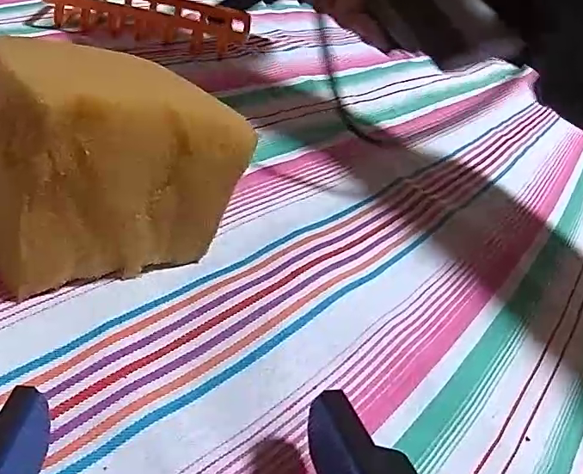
- Find a yellow sponge block and give the pixel.
- (102, 164)
